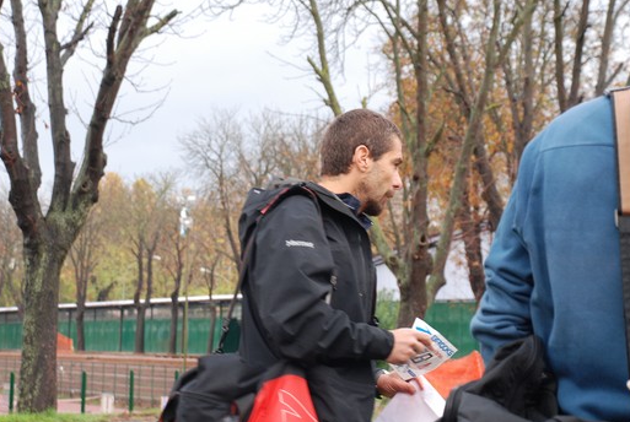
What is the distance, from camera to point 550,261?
1.98m

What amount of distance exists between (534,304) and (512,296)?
0.08m

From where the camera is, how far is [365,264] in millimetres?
3357

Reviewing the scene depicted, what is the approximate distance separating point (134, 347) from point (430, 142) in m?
51.6

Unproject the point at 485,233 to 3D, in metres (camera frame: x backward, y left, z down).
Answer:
(-34.54, -5.73, 0.76)

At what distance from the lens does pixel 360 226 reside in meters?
3.35

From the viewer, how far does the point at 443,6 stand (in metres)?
17.1

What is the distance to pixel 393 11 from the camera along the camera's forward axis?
16.8 m

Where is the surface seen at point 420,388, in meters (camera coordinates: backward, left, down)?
(-3.51, -0.36, 0.60)

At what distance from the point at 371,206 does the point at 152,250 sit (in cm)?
5916

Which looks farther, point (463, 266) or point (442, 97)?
point (463, 266)

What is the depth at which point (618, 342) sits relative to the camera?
6.11 ft

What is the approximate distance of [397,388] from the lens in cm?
351

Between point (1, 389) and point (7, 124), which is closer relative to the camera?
point (7, 124)

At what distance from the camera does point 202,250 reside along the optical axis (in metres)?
60.7

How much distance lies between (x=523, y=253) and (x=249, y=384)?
1.19 m

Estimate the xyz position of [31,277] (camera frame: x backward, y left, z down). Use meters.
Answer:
(-15.55, 4.31, 1.02)

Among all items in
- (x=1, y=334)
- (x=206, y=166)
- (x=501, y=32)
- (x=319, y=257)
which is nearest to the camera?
(x=319, y=257)

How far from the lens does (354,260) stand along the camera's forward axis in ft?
10.8

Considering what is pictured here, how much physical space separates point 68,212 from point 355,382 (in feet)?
43.1

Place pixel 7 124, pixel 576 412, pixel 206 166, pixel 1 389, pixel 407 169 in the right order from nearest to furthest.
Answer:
pixel 576 412
pixel 7 124
pixel 407 169
pixel 1 389
pixel 206 166

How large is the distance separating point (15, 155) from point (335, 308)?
12074mm

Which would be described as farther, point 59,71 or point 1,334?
point 1,334
